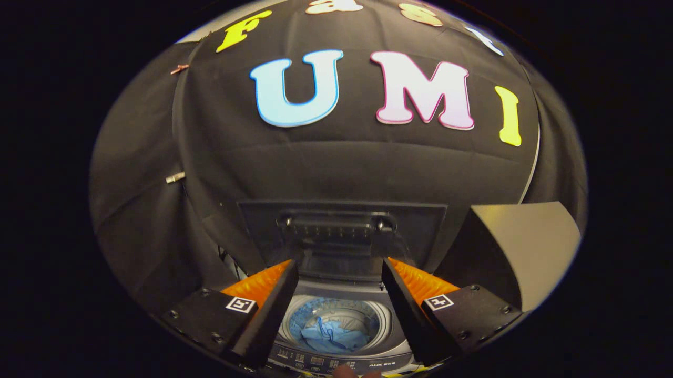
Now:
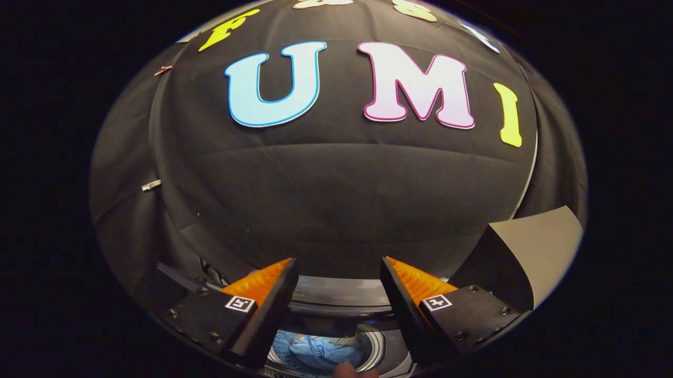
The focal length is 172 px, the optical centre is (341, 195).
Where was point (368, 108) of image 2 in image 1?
[380, 112]
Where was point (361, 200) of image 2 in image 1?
[374, 177]
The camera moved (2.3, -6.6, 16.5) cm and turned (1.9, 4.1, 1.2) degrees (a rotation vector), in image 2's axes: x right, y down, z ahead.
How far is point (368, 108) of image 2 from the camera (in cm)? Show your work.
Same point in image 1: (380, 112)
Lens distortion: too large to triangulate
Estimated depth: about 31.1 cm
